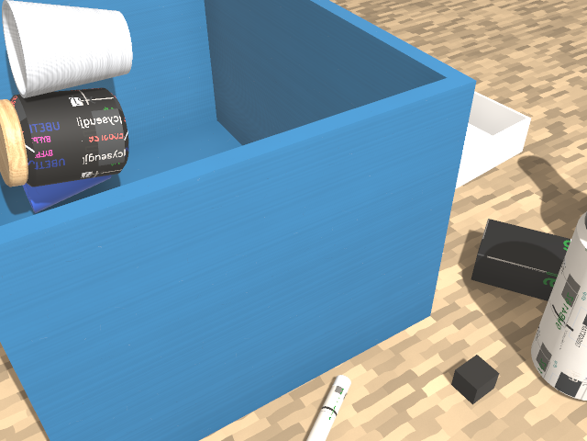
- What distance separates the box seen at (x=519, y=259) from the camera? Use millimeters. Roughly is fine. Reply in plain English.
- Its depth is about 522 mm.
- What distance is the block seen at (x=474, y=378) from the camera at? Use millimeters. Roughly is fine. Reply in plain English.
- About 446 mm.
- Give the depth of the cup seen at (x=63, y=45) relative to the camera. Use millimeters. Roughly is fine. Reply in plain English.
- The depth is 498 mm.
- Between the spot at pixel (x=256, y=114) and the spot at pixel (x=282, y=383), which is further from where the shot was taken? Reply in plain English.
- The spot at pixel (x=256, y=114) is the more distant one.
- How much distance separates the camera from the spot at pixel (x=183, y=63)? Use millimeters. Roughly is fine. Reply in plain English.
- Estimated at 698 mm.
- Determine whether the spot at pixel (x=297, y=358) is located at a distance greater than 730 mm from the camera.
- nope
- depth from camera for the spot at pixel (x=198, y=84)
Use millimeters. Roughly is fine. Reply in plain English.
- Approximately 724 mm.
